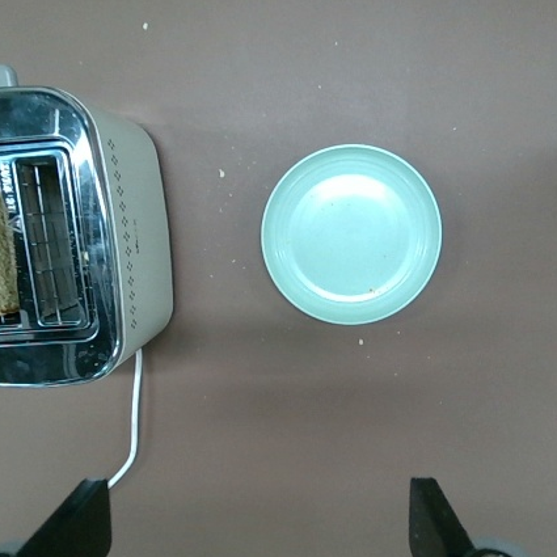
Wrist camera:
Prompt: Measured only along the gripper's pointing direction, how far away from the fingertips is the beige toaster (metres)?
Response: approx. 0.327 m

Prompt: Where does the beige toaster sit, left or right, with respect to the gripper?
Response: left

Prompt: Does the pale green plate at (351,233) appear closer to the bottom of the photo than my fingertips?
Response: no

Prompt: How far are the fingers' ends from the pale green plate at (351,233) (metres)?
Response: approx. 0.440 m

